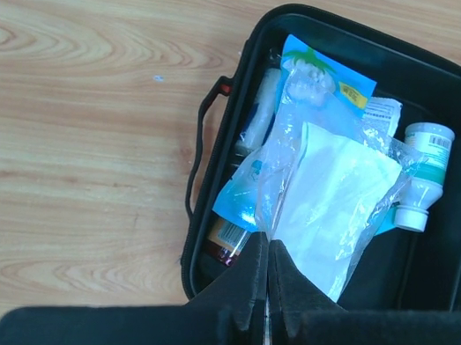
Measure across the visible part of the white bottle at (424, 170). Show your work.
Actual size: about 10.1 cm
Edge pixels: (417, 230), (431, 123)
Size in the image = sqrt((431 - 417)^2 + (230 - 123)^2) = 108 px
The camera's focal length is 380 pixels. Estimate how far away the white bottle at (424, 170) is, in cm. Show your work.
Depth = focal length * actual size / size in the image = 380 * 10.1 / 108 = 35.5 cm
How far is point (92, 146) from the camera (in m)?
0.344
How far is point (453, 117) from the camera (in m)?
0.367
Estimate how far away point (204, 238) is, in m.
0.307
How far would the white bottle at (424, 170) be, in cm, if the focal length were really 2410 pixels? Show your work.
Depth = focal length * actual size / size in the image = 2410 * 10.1 / 108 = 225.4 cm
